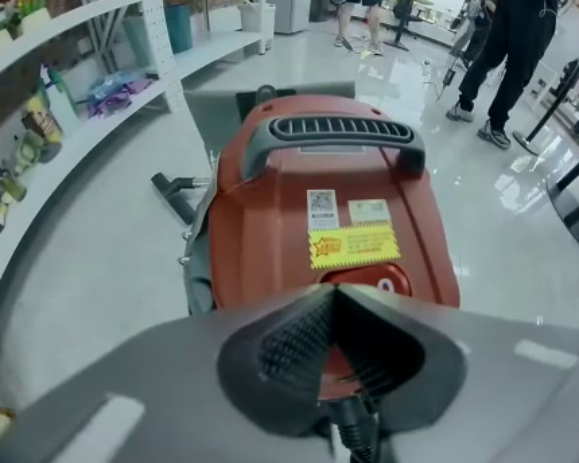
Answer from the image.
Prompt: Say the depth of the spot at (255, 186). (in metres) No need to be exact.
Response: The spot at (255, 186) sits about 0.14 metres away.

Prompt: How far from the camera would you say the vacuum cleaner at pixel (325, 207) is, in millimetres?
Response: That's 133 millimetres.

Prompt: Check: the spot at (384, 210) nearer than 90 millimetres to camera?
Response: No.

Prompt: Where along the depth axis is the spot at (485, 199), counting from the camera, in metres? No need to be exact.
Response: About 0.63 metres from the camera.

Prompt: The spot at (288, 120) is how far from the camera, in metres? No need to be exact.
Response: Looks like 0.13 metres.

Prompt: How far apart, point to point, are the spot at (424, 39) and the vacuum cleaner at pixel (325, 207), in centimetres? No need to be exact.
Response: Roughly 553 centimetres in a straight line.

